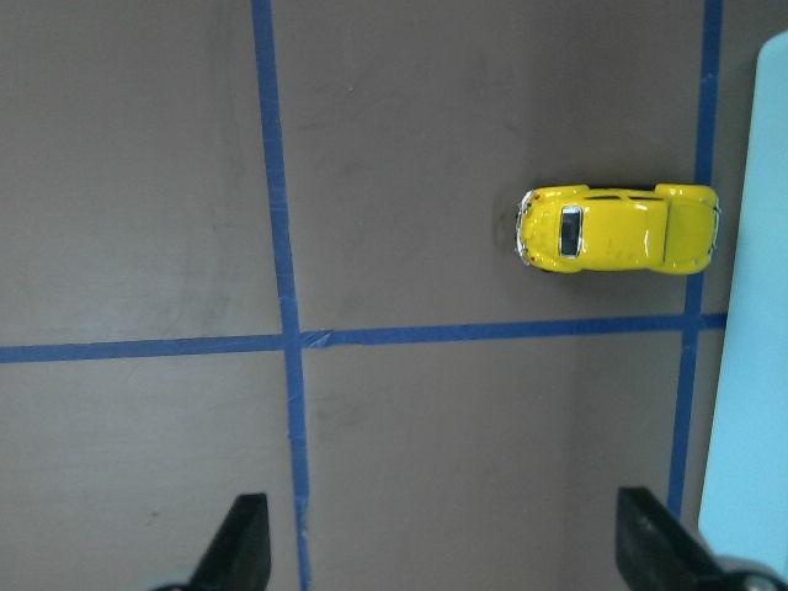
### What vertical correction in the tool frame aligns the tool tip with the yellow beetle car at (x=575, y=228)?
8.1 cm up

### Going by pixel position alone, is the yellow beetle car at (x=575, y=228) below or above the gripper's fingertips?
above

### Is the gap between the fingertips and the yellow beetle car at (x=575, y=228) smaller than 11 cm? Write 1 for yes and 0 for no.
0

